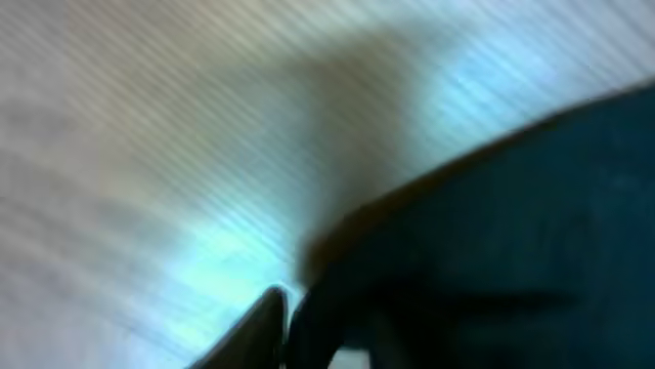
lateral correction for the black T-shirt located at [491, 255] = right
